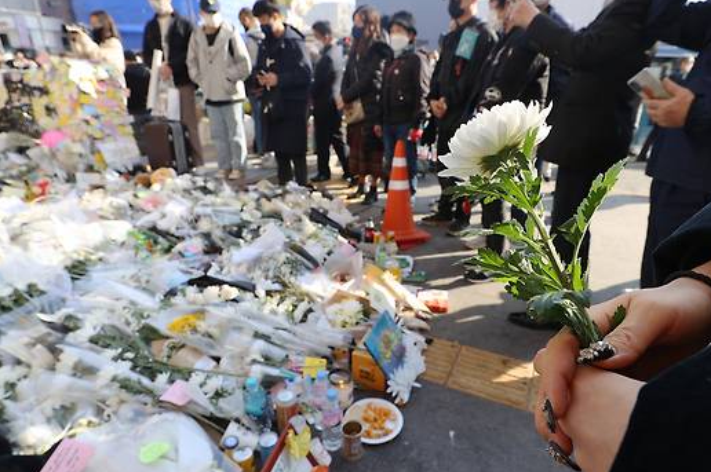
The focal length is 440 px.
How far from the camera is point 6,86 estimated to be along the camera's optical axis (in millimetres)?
5703

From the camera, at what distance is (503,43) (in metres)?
3.51

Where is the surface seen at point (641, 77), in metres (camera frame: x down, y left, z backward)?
(-0.67, -1.22, -1.82)

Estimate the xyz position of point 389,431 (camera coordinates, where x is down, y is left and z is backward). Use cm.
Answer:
(97, -17, -215)

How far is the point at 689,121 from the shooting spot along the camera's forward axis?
1762 mm

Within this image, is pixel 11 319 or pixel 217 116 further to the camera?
pixel 217 116

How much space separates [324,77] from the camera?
632cm

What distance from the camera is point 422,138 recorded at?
5.69 m

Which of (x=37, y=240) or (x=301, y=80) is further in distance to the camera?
(x=301, y=80)

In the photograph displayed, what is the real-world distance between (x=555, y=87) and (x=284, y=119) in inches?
121

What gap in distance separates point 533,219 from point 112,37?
7145 millimetres

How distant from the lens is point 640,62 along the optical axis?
8.08 feet

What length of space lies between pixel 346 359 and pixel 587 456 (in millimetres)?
2164

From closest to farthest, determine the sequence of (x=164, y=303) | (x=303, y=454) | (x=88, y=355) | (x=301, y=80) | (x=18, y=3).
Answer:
1. (x=303, y=454)
2. (x=88, y=355)
3. (x=164, y=303)
4. (x=301, y=80)
5. (x=18, y=3)

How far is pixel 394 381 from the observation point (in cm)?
238

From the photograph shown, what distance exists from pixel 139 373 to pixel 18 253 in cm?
159

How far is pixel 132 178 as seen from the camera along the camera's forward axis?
17.7 feet

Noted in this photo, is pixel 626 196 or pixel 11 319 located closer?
pixel 11 319

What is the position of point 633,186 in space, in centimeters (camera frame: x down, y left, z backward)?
(-77, -433, -661)

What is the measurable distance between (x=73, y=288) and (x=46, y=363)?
2.58 feet

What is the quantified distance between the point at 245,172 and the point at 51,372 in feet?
16.3

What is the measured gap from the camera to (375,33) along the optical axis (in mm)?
5388

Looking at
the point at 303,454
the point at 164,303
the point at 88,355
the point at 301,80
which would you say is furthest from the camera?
the point at 301,80
